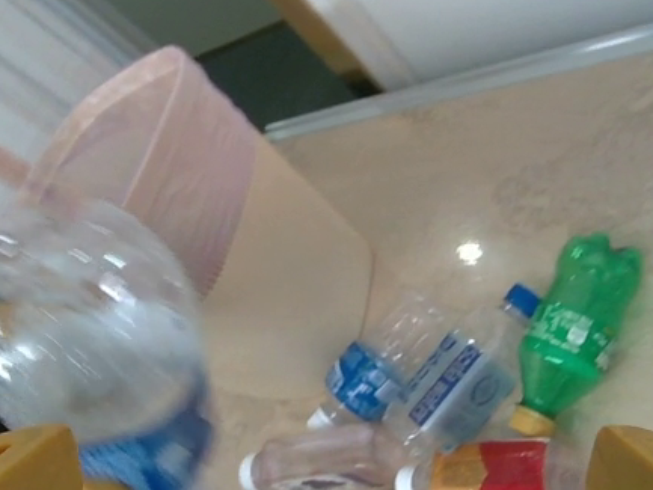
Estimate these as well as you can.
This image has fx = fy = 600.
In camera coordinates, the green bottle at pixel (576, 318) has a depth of 42.2 centimetres.
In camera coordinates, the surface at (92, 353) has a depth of 15.9 centimetres.
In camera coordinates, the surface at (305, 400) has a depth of 63.0 centimetres.
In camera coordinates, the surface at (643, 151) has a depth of 51.9 centimetres.
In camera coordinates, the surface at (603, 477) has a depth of 9.0 centimetres.
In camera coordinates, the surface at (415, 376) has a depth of 48.9 centimetres.
